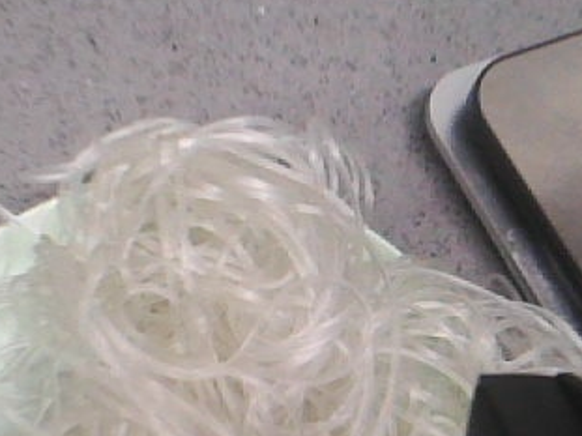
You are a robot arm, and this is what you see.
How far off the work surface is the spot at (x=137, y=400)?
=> 8 cm
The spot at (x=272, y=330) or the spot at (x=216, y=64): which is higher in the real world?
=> The spot at (x=272, y=330)
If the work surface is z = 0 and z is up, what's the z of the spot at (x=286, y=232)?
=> 7 cm
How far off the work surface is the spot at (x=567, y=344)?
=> 3 cm
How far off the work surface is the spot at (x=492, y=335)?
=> 3 cm
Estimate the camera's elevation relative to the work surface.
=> 27 cm
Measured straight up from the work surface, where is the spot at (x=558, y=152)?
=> 4 cm
